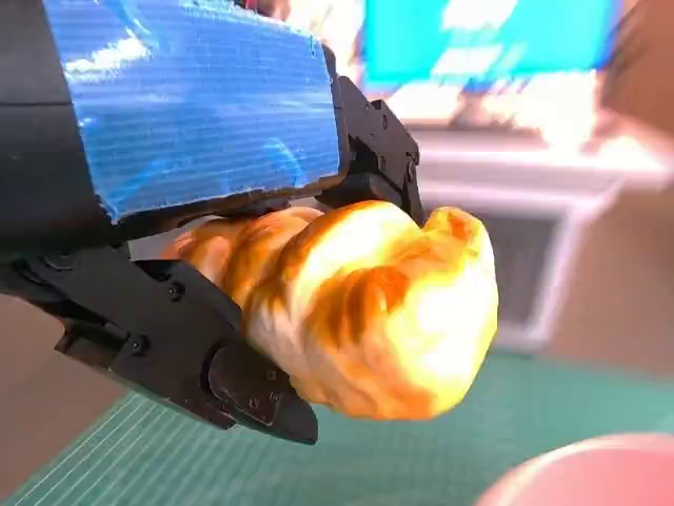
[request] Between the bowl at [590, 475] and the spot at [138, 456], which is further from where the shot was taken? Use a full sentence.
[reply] Of the spot at [138, 456] and the bowl at [590, 475], the camera is farther from the spot at [138, 456].
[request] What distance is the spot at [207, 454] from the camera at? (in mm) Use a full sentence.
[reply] The spot at [207, 454] is at a depth of 261 mm.
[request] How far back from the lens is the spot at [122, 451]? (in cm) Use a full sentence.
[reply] Along the camera's viewing axis, the spot at [122, 451] is 26.1 cm out.
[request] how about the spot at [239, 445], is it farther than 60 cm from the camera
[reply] no
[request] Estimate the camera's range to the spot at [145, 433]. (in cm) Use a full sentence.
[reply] The distance from the camera to the spot at [145, 433] is 27.5 cm.
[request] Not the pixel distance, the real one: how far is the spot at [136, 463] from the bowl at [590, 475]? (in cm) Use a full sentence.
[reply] Taking depth into account, the spot at [136, 463] and the bowl at [590, 475] are 24.6 cm apart.
